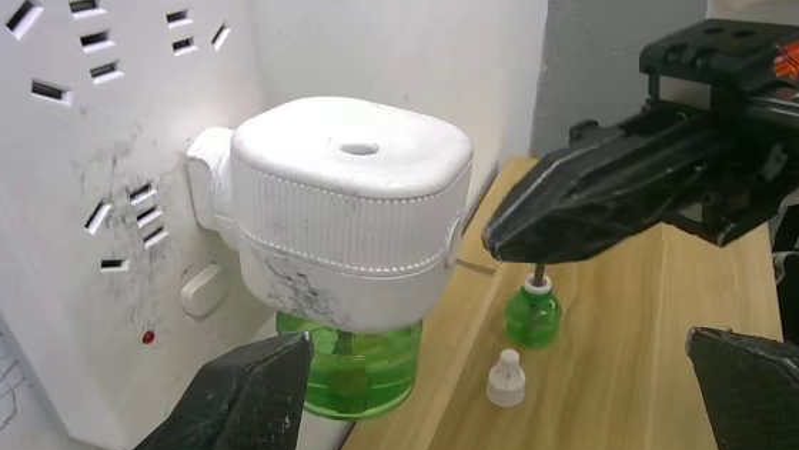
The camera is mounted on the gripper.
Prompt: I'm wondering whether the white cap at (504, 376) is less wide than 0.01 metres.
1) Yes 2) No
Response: 2

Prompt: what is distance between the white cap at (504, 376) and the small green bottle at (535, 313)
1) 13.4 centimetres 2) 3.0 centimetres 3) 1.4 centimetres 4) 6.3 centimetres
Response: 4

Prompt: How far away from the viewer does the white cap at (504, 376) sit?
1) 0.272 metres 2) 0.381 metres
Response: 2

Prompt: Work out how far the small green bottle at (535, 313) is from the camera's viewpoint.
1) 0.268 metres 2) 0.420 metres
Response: 2

